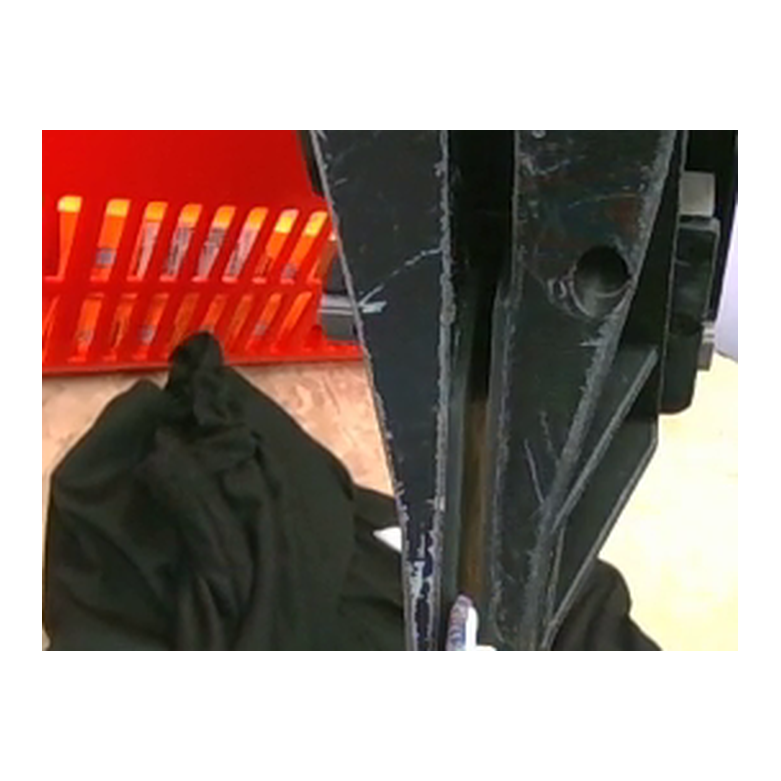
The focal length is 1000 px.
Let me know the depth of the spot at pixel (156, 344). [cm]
48.6 centimeters
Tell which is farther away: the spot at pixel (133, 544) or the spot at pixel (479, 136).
The spot at pixel (133, 544)
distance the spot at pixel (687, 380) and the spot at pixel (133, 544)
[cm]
27.5 centimeters
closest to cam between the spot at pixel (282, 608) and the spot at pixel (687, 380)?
The spot at pixel (687, 380)
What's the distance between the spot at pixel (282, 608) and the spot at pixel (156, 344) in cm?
15.6 centimeters
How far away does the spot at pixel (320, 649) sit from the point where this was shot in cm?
40.4 centimeters
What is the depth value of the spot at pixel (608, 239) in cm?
13.6 centimeters
